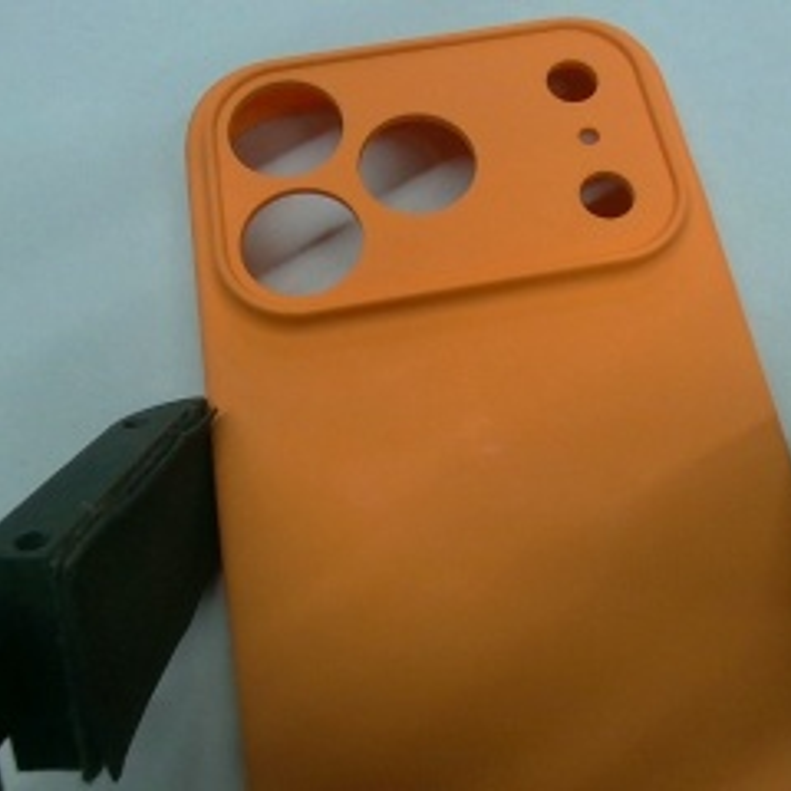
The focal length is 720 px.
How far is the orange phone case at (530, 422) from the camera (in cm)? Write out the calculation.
Real size ~ 6.7 cm
Opposite edges: (220, 455), (771, 398)
Size in pixels = sqrt((771 - 220)**2 + (455 - 398)**2) = 554 px
Distance from the camera = focal length * real size / size in pixels = 720 * 6.7 / 554 = 8.7 cm
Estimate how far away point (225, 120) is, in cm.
9.9
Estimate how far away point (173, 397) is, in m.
0.108
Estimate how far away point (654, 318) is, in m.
0.090
